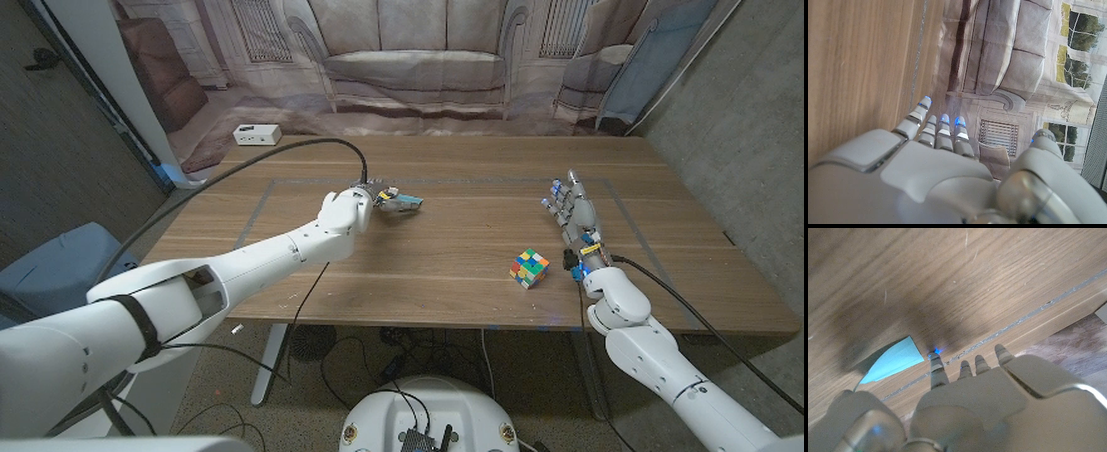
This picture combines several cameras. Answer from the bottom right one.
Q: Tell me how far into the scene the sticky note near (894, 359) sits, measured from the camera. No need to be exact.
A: 17 centimetres
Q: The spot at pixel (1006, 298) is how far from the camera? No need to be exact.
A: 18 centimetres
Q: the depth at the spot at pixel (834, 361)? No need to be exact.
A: 13 centimetres
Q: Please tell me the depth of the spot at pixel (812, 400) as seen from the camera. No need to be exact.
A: 16 centimetres
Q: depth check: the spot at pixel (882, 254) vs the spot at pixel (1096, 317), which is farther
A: the spot at pixel (1096, 317)
